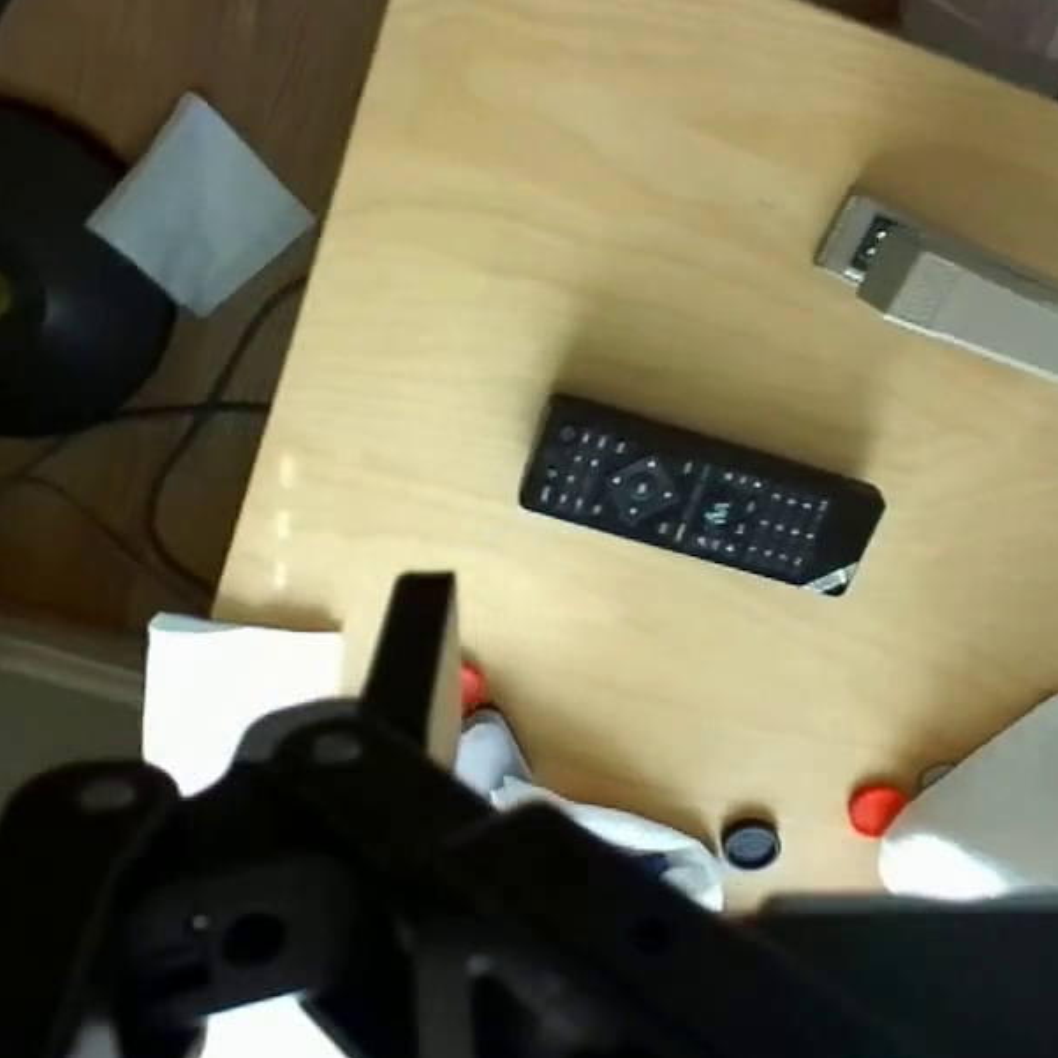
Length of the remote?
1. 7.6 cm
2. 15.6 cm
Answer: 2.
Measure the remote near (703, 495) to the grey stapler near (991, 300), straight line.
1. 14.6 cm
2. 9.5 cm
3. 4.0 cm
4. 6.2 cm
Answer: 1.
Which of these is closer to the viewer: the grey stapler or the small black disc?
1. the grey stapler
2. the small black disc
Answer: 1.
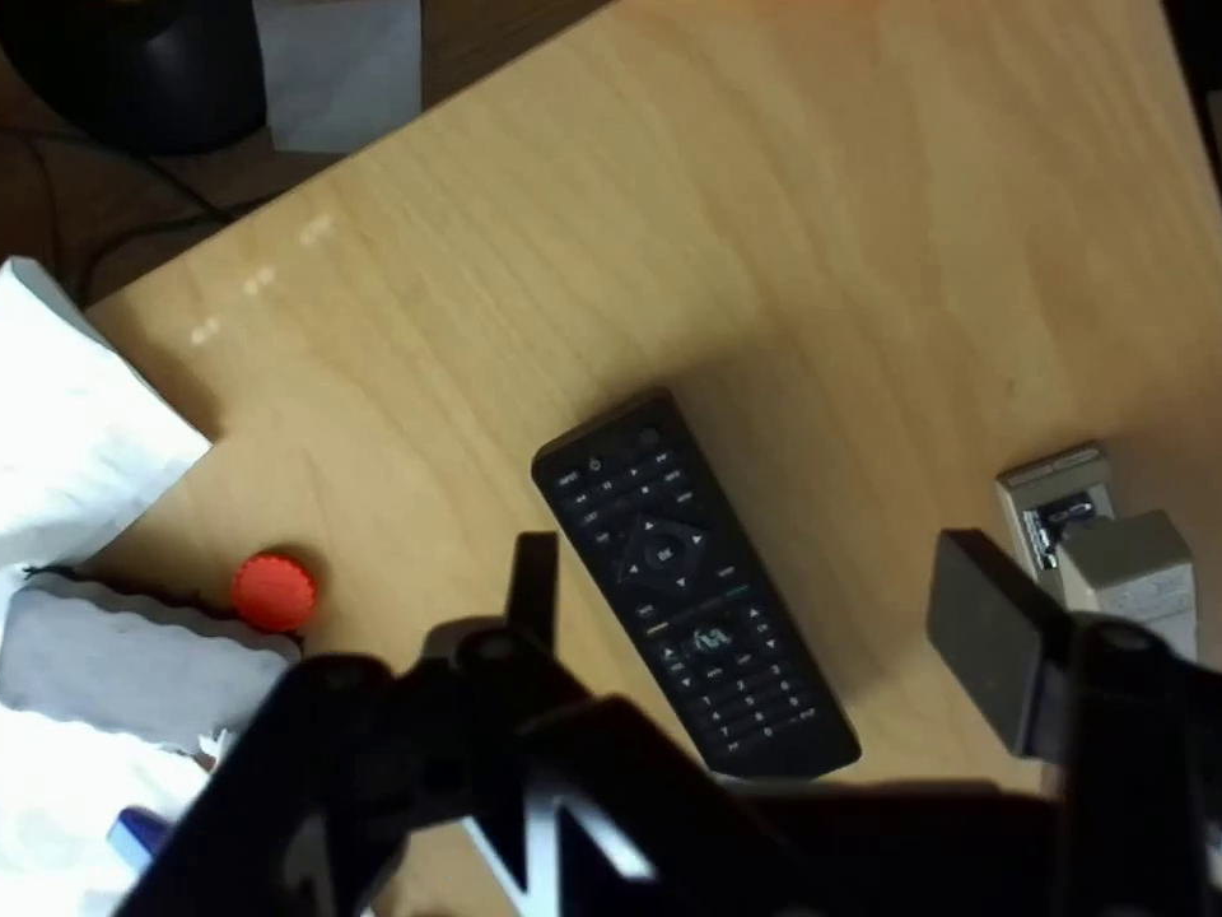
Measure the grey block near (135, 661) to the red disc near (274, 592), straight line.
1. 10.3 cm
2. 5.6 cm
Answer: 2.
